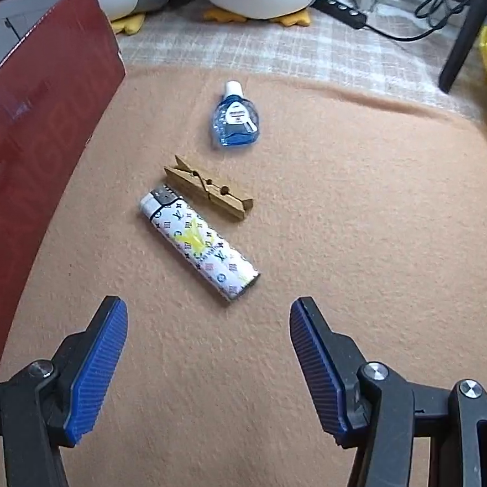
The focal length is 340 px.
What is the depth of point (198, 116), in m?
0.243
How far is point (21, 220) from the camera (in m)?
0.187
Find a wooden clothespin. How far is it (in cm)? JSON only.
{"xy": [188, 179], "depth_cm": 20.5}
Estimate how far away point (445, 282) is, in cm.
16.7
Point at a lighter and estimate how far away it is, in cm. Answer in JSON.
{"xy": [210, 254], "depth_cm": 18.4}
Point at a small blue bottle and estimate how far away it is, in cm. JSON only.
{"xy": [234, 121], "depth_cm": 21.5}
